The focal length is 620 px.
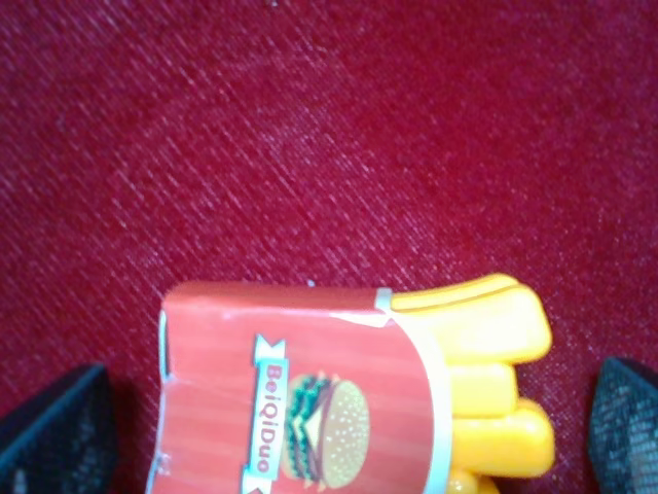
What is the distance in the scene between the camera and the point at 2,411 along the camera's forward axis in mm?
131

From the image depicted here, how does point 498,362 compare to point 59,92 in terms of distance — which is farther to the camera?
point 59,92

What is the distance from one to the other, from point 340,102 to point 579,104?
4.8 cm

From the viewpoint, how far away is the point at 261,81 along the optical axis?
0.127 meters

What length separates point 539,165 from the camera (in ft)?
0.416

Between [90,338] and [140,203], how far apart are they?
30 millimetres

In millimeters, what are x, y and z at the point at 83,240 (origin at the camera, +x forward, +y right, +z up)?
(129, -51, 2)

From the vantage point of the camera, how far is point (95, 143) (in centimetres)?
12.8

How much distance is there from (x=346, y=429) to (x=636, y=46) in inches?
3.69

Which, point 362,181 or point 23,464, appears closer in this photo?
point 23,464

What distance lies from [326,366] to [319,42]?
6.6 cm

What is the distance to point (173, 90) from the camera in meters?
0.128

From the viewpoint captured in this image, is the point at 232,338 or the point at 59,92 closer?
the point at 232,338

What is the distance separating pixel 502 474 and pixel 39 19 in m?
0.122

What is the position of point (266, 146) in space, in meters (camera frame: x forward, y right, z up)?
(0.128, -0.013, 0.021)

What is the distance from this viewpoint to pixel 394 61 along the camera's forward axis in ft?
0.415

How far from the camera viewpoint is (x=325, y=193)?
5.03 inches

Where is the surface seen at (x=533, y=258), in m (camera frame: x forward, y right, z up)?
(0.128, 0.041, -0.002)

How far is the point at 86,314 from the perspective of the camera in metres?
0.130

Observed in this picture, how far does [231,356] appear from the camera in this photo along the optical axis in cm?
10.1
